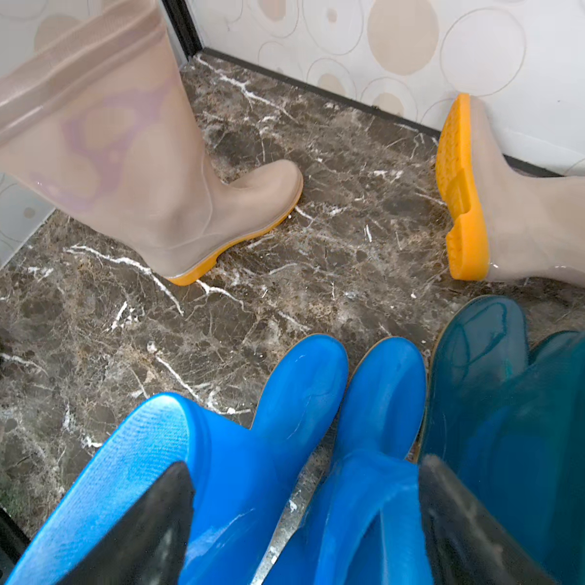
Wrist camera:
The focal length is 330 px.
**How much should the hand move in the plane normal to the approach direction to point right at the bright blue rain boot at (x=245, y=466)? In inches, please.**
In gripper coordinates, pointing the fingers straight at the bright blue rain boot at (x=245, y=466) calls for a shift of 1.4 inches left and 3.4 inches down.

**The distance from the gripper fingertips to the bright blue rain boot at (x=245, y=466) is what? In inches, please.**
The fingertips are 4.5 inches from the bright blue rain boot at (x=245, y=466).

